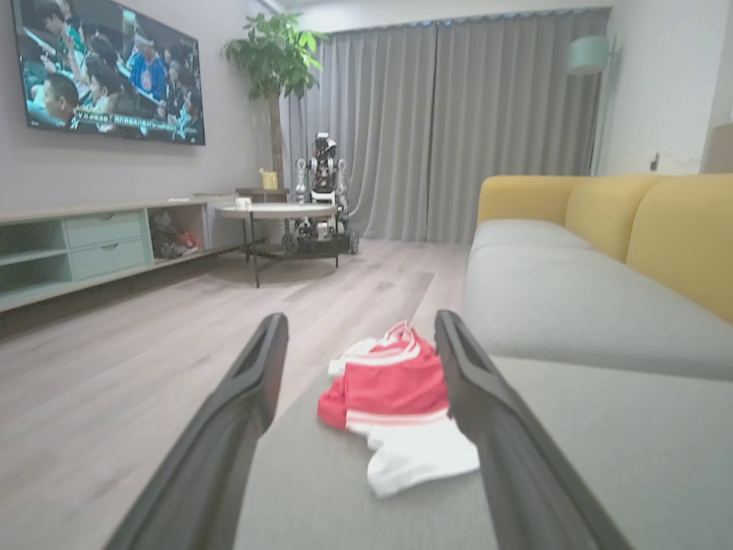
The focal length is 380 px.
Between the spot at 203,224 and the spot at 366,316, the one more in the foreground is the spot at 366,316.
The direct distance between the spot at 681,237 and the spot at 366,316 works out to 1.21 m.
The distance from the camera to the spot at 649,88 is 2.11 m.
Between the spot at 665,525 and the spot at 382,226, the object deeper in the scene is the spot at 382,226.
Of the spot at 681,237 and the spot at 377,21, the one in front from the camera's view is the spot at 681,237.
